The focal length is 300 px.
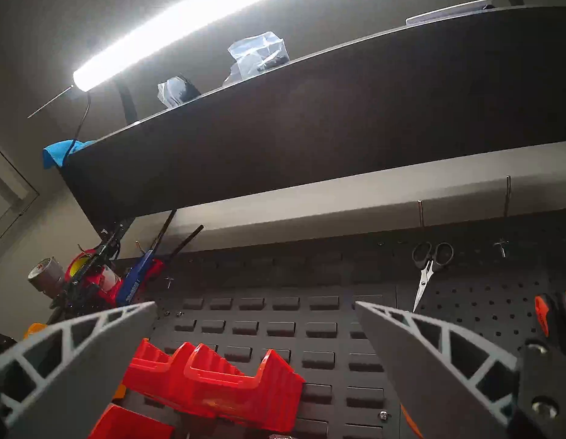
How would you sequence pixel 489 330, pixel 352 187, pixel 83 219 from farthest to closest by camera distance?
pixel 83 219 → pixel 352 187 → pixel 489 330

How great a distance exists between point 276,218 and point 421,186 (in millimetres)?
424

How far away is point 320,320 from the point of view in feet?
1.643

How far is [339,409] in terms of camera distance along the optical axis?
1.278 feet

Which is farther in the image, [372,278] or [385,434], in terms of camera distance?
[372,278]

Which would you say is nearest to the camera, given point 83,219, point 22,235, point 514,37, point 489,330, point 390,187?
point 489,330

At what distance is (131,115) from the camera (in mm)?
1179

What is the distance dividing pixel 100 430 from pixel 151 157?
65.9 cm

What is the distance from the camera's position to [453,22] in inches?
18.03

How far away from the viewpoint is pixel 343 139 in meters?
0.667

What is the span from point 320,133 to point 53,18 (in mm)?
2135

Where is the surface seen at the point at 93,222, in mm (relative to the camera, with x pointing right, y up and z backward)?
(-689, -10, -994)

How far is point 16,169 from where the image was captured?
1916 mm

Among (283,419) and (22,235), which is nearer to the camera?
(283,419)

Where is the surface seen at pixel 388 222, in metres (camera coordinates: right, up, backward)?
(0.268, -0.006, -0.756)

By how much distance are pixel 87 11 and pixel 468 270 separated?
2294 millimetres

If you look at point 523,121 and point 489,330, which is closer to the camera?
point 489,330

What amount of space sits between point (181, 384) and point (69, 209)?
77.68 inches

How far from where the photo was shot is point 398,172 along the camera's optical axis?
876 millimetres

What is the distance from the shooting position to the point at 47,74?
1906 mm

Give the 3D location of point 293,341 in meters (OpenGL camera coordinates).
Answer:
(0.020, -0.206, -0.489)

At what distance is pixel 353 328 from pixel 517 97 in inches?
21.43

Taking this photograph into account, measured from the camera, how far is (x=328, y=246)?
2.005 feet
